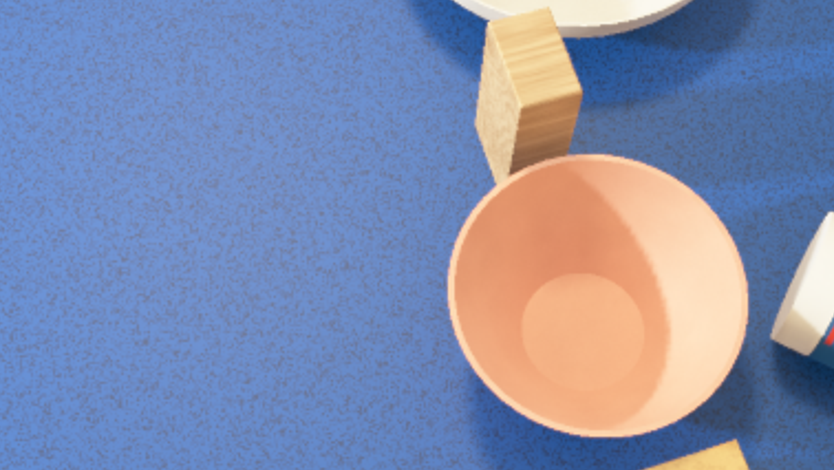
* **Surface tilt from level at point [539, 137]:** 90 degrees
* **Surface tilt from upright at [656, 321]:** 38 degrees
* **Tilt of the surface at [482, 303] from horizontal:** 57 degrees
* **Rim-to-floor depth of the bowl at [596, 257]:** 4.7 centimeters
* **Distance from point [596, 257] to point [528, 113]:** 8.3 centimeters
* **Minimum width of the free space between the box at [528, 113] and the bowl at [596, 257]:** 0.8 centimeters
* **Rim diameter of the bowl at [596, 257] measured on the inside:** 10.9 centimeters
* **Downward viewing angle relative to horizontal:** 67 degrees
